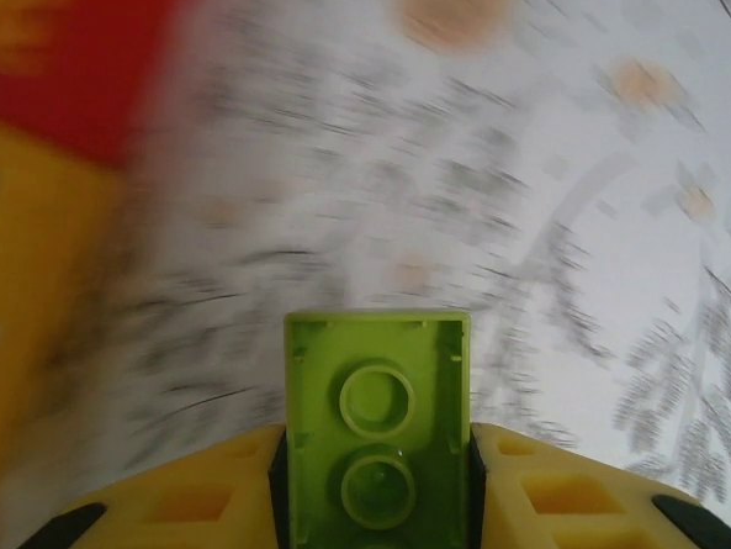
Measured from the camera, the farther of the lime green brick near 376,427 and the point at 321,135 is the point at 321,135.
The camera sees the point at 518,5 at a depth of 158 mm.
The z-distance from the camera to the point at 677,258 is 141 mm.
